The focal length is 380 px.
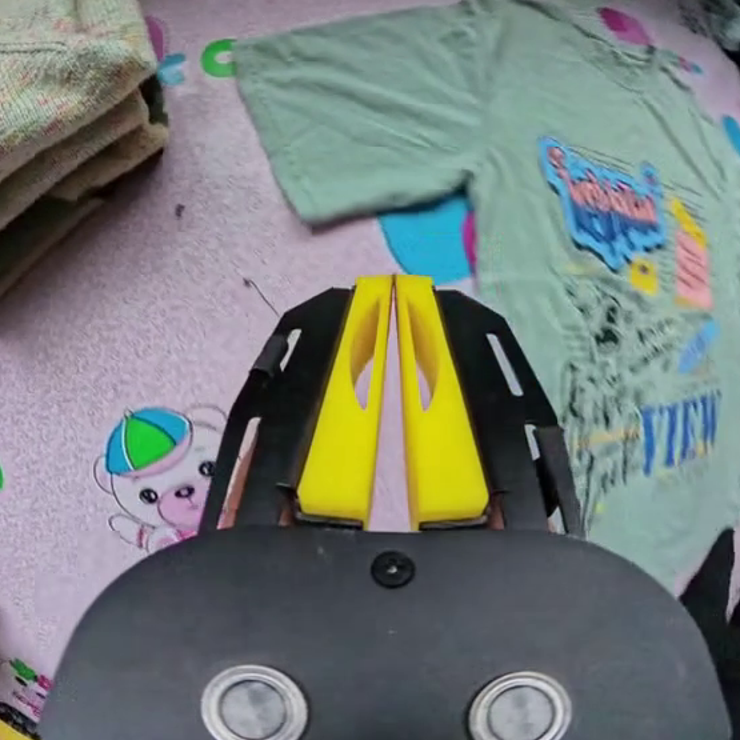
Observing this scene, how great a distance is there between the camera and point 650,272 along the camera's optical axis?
0.349m

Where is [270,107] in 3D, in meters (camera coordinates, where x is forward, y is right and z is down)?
(0.252, -0.086, -0.212)

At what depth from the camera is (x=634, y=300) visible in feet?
1.125

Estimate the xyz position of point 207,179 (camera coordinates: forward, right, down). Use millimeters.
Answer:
(248, -128, -141)

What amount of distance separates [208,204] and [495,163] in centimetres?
25.3

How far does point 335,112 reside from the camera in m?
0.264

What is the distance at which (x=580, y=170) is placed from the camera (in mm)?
319

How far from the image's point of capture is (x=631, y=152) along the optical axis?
33.9cm

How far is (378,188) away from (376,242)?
45 millimetres

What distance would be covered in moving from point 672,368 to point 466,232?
31.5cm

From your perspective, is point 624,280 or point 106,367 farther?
point 624,280

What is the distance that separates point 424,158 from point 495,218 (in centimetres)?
8.2

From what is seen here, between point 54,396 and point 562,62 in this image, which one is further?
point 562,62

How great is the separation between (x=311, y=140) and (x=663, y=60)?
64.1cm

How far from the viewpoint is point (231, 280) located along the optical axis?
0.259 m

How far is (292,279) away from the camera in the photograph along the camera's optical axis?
26.8cm

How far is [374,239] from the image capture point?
0.914 ft

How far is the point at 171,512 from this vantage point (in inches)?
10.21

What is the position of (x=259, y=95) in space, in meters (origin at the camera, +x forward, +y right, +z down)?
(0.249, -0.096, -0.224)

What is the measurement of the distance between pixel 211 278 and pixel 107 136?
0.123 meters
